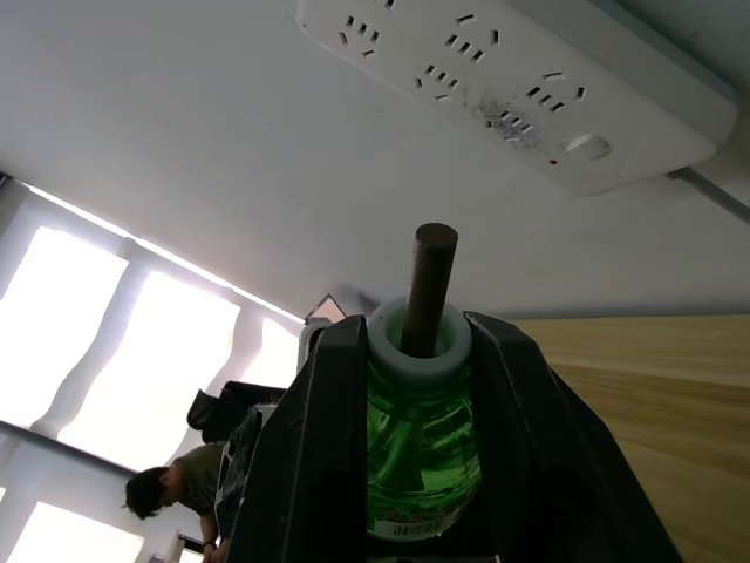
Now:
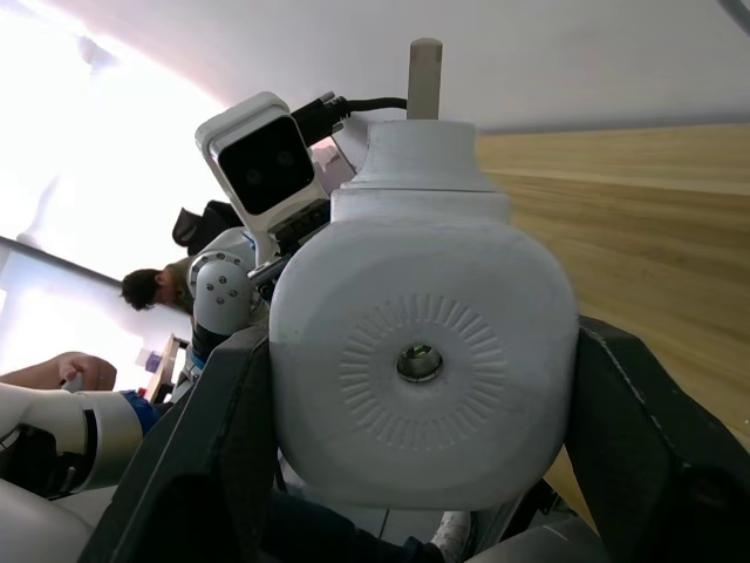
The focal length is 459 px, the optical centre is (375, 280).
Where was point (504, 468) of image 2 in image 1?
moved
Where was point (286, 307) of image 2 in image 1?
moved
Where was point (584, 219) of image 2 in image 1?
[635, 417]
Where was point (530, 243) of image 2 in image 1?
moved
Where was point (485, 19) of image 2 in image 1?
[496, 223]
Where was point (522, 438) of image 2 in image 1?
moved
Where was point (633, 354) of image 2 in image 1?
on the gripper
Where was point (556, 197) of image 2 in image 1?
[596, 389]
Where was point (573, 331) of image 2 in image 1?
on the gripper
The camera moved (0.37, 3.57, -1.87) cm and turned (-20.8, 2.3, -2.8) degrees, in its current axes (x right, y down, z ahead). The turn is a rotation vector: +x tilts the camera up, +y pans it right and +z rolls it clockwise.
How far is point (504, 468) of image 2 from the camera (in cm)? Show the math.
In image 1: it moved, so can't triangulate
Estimated depth: about 8.5 cm
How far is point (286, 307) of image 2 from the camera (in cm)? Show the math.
In image 1: it moved, so can't triangulate
Estimated depth: about 8.2 cm
